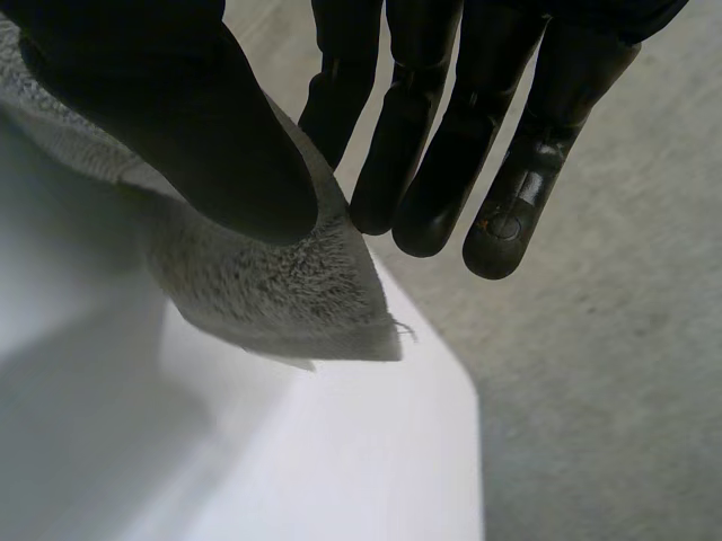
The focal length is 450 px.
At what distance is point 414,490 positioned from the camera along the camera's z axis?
0.37 meters

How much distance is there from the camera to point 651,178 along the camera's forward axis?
587 mm

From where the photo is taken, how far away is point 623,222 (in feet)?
2.00

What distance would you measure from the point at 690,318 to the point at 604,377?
0.14 metres

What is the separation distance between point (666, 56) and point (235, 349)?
0.62m

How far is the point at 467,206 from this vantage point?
2.146 ft

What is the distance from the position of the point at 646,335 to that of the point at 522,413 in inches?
8.59

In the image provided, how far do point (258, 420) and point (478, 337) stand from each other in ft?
1.60

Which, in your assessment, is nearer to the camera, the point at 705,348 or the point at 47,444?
the point at 47,444

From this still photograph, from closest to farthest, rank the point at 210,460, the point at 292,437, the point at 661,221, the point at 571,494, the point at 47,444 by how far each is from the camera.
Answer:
1. the point at 47,444
2. the point at 210,460
3. the point at 292,437
4. the point at 661,221
5. the point at 571,494

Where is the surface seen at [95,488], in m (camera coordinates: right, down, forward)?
(-0.110, 0.093, 0.185)

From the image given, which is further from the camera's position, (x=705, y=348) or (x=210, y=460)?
(x=705, y=348)

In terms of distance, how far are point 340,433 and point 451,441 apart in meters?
0.21

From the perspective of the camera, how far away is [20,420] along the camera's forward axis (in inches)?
7.04

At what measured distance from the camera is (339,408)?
0.36m

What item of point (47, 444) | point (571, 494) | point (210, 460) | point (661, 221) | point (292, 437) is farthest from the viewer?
point (571, 494)

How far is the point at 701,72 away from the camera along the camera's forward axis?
0.55 metres

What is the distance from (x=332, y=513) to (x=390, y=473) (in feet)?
0.29

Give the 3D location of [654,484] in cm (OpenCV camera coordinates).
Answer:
(46.9, 34.2, 69.2)

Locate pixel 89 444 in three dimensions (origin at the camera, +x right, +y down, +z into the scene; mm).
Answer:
(-118, 79, 194)

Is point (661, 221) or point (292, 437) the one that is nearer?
point (292, 437)

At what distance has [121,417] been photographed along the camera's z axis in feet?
0.70

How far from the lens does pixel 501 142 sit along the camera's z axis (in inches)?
24.35
